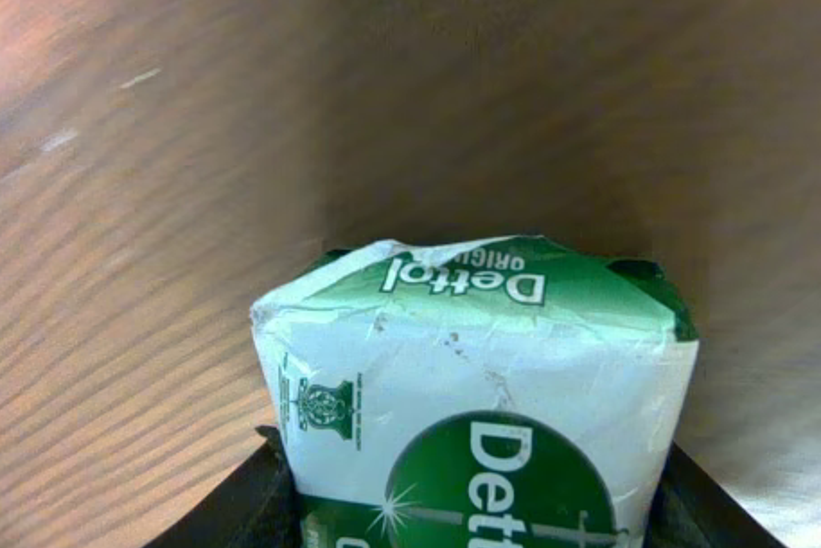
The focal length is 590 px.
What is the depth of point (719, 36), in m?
0.078
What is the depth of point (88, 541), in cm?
12.8
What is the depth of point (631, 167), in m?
0.085
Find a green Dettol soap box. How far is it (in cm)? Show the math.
Position in the image: (476, 363)
Endpoints: (277, 409), (679, 409)
Span in pixels = 679 - 277 = 402 px
Actual span ≈ 4.9 cm
Distance = focal length · actual span / span in pixels = 590 · 4.9 / 402 = 7.2 cm
